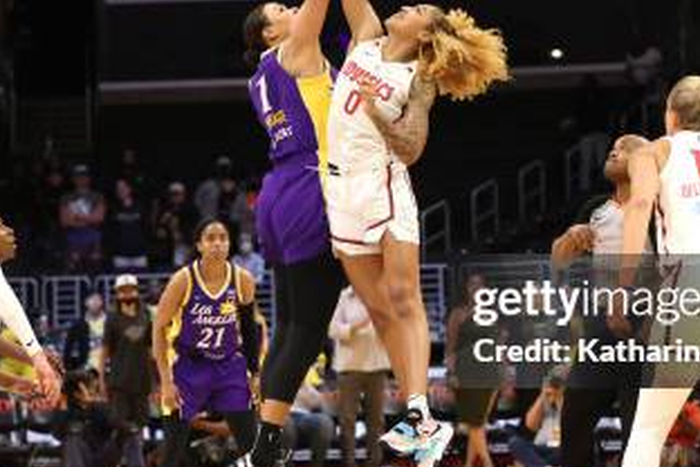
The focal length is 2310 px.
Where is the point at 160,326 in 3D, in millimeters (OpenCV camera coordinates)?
(-1161, 570, 14173)

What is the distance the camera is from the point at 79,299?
24779 millimetres

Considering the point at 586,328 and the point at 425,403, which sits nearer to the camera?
the point at 425,403

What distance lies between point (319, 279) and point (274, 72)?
38.5 inches

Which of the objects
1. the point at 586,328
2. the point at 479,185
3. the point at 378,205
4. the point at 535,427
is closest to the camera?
the point at 378,205

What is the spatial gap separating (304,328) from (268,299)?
15.5 metres

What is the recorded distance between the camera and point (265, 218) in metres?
10.3

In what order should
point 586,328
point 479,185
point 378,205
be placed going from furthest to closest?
1. point 479,185
2. point 586,328
3. point 378,205

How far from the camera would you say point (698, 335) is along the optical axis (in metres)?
9.42

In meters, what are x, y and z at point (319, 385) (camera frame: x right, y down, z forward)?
(-0.29, 1.43, 21.88)

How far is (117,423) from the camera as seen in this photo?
65.5 feet

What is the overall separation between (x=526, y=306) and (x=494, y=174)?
11.5 m

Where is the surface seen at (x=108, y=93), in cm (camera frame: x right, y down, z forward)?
(-353, -205, 3379)

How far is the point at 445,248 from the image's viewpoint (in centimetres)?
2964

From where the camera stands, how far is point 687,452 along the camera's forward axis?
68.6ft

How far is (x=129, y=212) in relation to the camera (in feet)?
90.5

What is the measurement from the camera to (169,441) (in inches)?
556

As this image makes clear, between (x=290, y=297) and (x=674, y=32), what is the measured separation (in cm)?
2379

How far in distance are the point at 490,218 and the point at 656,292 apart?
70.2ft

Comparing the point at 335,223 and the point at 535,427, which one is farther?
the point at 535,427

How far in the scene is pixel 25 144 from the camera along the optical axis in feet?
112

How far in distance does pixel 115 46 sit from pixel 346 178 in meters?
24.3

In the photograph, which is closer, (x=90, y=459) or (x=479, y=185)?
(x=90, y=459)
